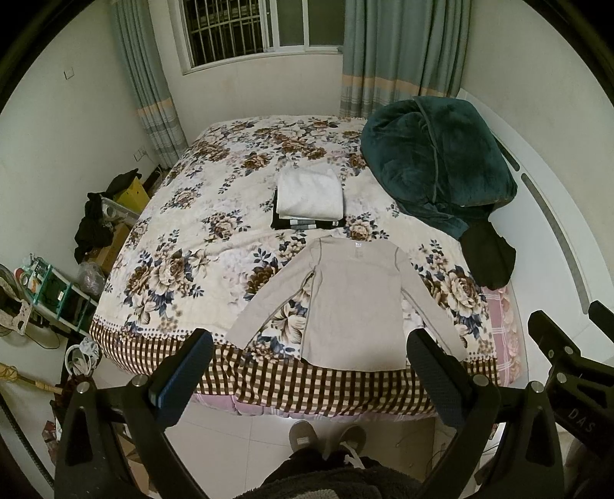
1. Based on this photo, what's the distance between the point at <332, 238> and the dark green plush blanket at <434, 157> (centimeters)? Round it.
57 centimeters
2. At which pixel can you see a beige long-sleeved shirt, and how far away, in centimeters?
<349, 302>, 68 centimeters
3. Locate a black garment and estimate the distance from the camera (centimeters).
<487, 257>, 71 centimeters
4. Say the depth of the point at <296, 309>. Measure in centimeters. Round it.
67 centimeters
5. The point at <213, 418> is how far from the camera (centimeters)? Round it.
102 centimeters
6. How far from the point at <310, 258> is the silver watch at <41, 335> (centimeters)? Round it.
not in the image
